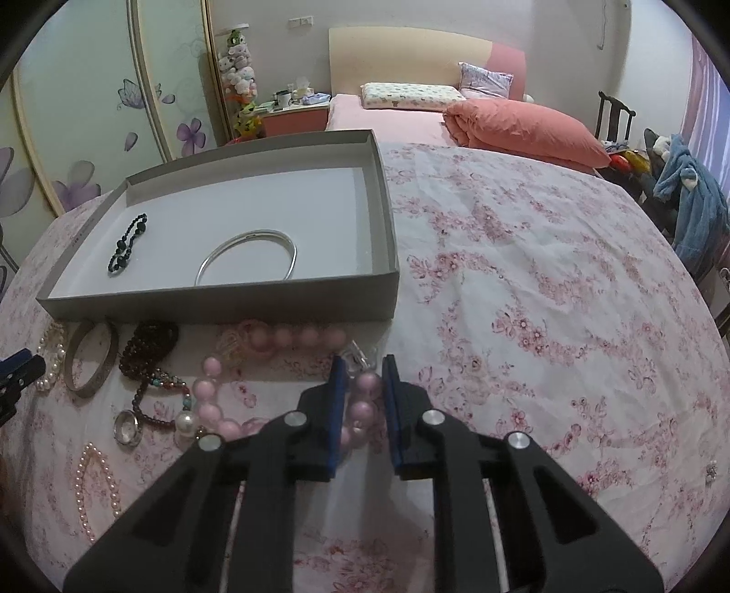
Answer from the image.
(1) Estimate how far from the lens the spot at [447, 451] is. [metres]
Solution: About 0.063 metres
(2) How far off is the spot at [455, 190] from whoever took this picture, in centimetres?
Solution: About 23.1 centimetres
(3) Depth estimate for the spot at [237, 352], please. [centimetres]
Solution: About 13.5 centimetres
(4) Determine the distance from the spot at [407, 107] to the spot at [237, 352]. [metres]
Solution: About 1.728 metres
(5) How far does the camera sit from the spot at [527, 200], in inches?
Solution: About 9.1 inches
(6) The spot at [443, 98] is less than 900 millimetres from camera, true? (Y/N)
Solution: N
